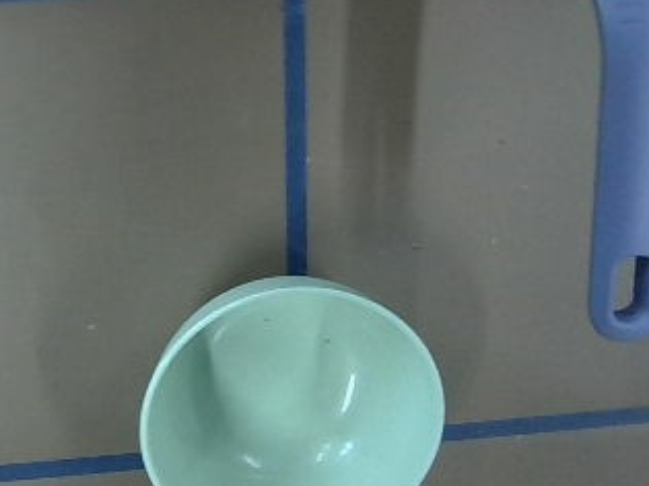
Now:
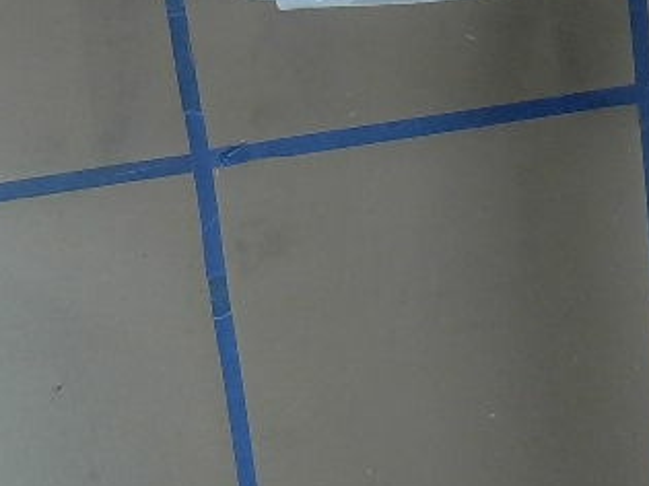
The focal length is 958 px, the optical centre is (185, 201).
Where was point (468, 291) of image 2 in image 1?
[68, 190]
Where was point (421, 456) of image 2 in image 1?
[10, 366]
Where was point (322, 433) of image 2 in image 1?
out of view
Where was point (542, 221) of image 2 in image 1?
[159, 116]
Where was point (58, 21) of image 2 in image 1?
out of view
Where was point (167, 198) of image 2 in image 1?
out of view
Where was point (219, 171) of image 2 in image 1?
out of view
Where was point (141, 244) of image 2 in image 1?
out of view
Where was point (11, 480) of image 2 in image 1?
out of view
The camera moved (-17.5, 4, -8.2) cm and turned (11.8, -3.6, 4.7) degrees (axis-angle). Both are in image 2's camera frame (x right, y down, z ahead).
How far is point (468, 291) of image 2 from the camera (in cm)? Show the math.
Same point in image 1: (68, 190)
Lens distortion: small
Corrected for the turn = (68, 190) rotated by (-11.8, 3.6, -4.7) degrees = (135, 396)
Parallax in x = 135 - 468 = -333 px
Pixels from centre = 135 - 185 = -50 px
Depth = (focal length × move right - pixels from centre × move ahead) / parallax = (958 × (-17.5) - (-50) × (-8.2)) / (-333) = (-16765 - 410) / (-333) = -17175 / (-333) = 51.6 cm
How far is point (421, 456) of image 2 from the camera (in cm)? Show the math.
Same point in image 1: (10, 366)
Lens distortion: small
Corrected for the turn = (10, 366) rotated by (-11.8, 3.6, -4.7) degrees = (86, 589)
Parallax in x = 86 - 421 = -335 px
Pixels from centre = 86 - 185 = -99 px
Depth = (focal length × move right - pixels from centre × move ahead) / parallax = (958 × (-17.5) - (-99) × (-8.2)) / (-335) = (-16765 - 811.8) / (-335) = -17576.8 / (-335) = 52.5 cm
